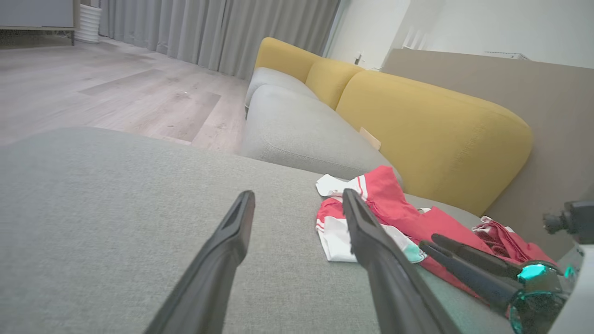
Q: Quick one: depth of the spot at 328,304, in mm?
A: 227 mm
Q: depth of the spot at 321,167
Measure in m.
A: 0.703 m
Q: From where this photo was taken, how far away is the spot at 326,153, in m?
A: 0.729 m
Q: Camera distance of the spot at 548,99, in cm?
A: 74.0 cm
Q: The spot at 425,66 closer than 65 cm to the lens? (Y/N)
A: N
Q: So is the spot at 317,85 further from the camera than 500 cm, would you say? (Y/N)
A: N
